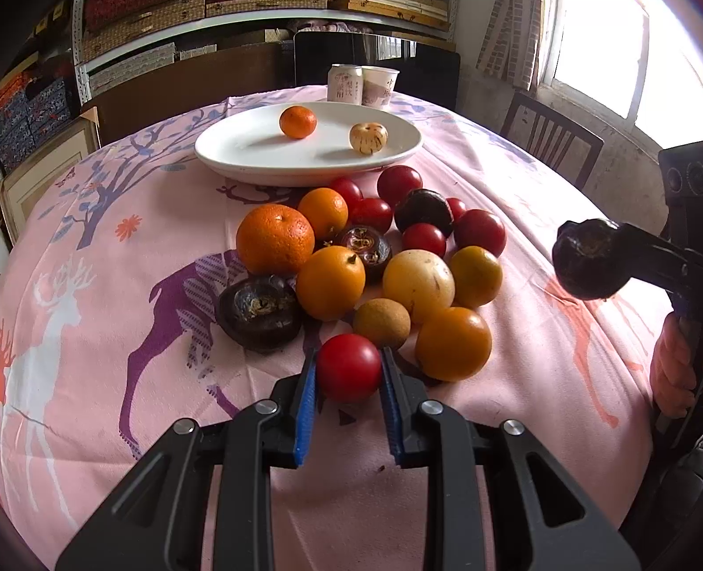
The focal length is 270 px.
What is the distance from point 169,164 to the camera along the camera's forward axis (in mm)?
265

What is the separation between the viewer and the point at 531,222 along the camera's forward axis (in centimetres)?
23.5

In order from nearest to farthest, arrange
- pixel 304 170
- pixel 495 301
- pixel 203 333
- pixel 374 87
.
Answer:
pixel 203 333
pixel 495 301
pixel 304 170
pixel 374 87

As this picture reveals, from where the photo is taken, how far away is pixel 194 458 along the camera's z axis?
53mm

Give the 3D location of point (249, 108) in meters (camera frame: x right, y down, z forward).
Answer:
(-0.190, -0.335, 0.410)

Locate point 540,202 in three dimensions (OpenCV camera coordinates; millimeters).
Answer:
(238, -106, 270)

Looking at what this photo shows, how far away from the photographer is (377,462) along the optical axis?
10.1cm

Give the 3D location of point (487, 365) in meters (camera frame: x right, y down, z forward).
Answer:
(0.076, 0.044, 0.134)

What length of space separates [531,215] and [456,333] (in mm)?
222

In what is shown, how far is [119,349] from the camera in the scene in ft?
0.39

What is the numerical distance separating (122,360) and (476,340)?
194 millimetres

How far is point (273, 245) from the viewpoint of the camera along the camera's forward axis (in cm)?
14.1

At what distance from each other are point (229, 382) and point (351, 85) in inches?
18.83

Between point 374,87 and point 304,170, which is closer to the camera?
point 304,170

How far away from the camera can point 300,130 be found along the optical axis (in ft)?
0.92

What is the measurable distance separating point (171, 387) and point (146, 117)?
1174mm

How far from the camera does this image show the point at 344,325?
150mm

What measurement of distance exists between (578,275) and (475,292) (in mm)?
69

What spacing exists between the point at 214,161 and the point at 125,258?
0.361 feet

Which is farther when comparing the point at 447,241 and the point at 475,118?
the point at 475,118

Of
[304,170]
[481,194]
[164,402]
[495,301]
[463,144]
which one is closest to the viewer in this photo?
[164,402]

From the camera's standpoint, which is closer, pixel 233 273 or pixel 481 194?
pixel 233 273

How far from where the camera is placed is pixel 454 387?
0.13m
